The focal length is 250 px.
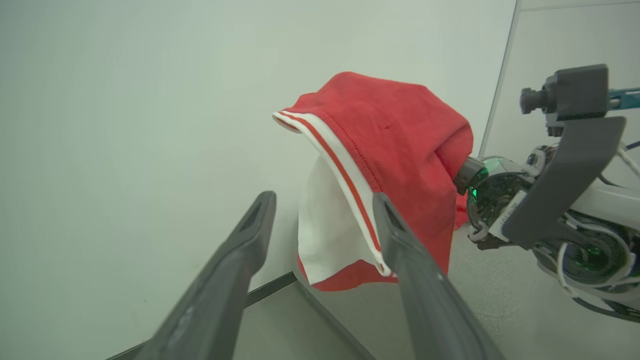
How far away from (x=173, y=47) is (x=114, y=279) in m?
0.477

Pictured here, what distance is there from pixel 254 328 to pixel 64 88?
2.197 feet

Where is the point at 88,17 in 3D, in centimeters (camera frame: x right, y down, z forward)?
(-35.5, -26.3, 33.8)

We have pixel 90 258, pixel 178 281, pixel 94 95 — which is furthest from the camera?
pixel 178 281

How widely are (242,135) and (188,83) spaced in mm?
150

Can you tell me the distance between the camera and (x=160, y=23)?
39.7cm

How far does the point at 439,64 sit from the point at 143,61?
0.968m

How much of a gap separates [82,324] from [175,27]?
0.618 m

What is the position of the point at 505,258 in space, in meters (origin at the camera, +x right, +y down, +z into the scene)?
(0.368, 0.137, 0.474)

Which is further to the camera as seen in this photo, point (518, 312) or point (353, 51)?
point (353, 51)

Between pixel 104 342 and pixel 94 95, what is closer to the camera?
pixel 94 95

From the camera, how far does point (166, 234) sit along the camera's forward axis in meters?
0.524

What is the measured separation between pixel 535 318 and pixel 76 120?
83.0 cm

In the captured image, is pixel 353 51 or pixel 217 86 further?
pixel 353 51

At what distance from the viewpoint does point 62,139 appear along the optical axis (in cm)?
36.8

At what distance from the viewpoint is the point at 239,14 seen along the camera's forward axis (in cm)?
46.8

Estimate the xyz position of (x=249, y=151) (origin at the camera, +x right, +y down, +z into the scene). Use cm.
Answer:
(-17.6, -9.6, 58.8)

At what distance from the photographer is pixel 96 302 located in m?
0.473

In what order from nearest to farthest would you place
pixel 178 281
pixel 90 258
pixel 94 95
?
pixel 94 95 < pixel 90 258 < pixel 178 281

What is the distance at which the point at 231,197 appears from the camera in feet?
1.960

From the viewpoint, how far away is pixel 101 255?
455 millimetres

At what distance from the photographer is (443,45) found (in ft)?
2.985

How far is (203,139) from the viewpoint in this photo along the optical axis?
0.513 metres
